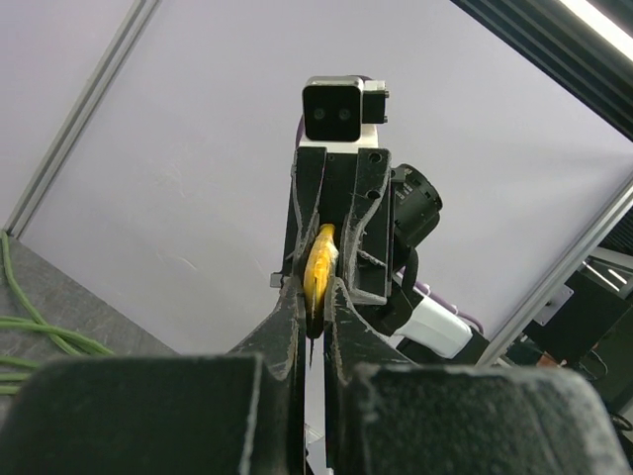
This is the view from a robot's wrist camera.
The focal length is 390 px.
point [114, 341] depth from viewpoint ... 757 mm
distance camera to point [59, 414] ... 31 mm
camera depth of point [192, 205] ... 847 mm
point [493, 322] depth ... 847 mm
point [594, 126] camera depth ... 767 mm
